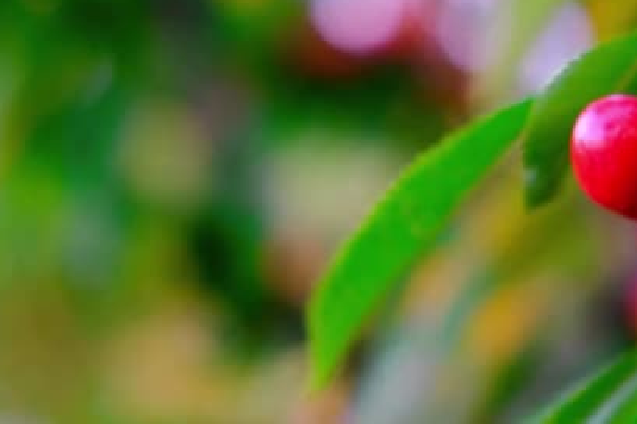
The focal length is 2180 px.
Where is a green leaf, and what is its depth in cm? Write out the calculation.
Pixel: (402, 233)
Edge pixels: (312, 382), (524, 102)
Size in the image = √((524 − 312)² + (382 − 102)²) = 351 px
Actual size ≈ 6.5 cm
Depth = focal length × actual size / size in the image = 2180 × 6.5 / 351 = 40.4 cm
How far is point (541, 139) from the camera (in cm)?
37.2
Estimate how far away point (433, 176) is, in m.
0.39
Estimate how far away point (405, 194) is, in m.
0.40
